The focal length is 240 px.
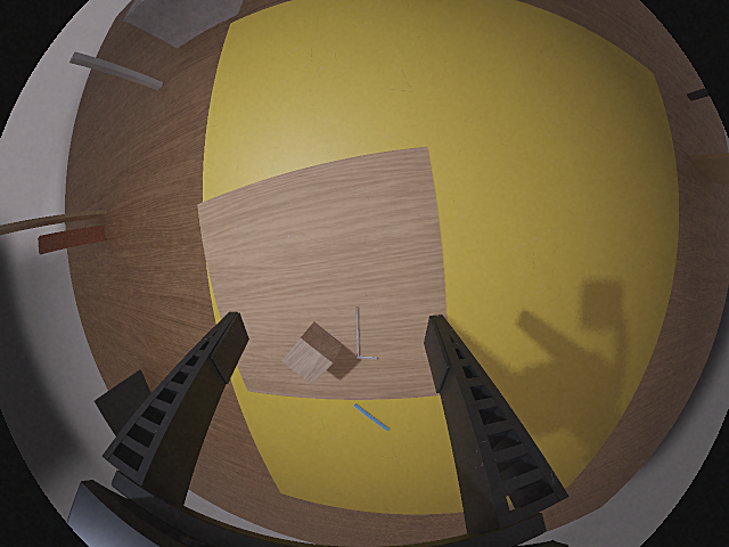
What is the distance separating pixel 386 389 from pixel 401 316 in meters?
0.10

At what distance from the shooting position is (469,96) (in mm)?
196

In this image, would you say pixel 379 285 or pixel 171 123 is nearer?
pixel 379 285

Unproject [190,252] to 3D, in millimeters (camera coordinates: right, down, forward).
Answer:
(-935, -113, 1065)

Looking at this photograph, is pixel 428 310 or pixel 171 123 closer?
pixel 428 310

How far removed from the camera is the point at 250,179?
0.25m

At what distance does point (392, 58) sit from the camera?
19.7 cm

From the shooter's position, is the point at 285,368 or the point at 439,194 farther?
the point at 285,368

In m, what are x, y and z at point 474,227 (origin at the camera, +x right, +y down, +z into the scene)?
(0.113, -0.048, 0.229)

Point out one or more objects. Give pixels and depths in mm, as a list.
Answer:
- hex key (358, 347): 273 mm
- block (313, 353): 238 mm

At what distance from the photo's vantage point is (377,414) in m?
0.30

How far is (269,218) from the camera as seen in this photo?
259mm

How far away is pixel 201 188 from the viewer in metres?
0.98

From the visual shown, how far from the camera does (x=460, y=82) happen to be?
0.19 metres

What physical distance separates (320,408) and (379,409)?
8.7 cm

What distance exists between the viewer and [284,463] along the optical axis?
1.214ft

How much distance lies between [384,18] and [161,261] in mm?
1611

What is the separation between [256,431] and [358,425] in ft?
0.69
